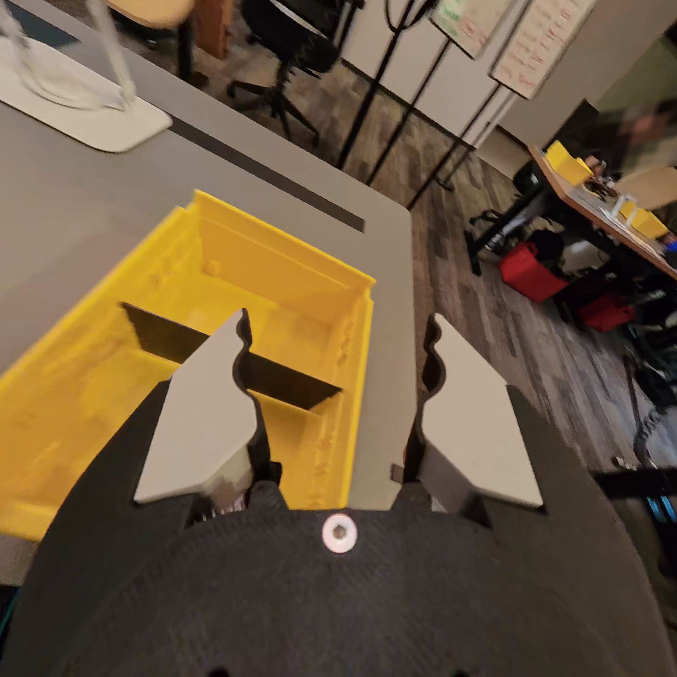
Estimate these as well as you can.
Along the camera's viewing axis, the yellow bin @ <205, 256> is 34.6 centimeters out.
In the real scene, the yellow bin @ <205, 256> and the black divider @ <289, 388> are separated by 19.6 centimeters, point to point.
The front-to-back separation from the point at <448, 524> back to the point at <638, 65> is 481.0 centimeters.
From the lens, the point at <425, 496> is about 5.8 centimeters away.
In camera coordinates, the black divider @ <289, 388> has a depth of 29.1 centimeters.
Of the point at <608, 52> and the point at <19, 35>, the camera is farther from the point at <608, 52>.
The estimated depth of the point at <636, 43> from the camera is 461.4 centimeters.
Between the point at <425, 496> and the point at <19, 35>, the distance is 72.7 centimeters.
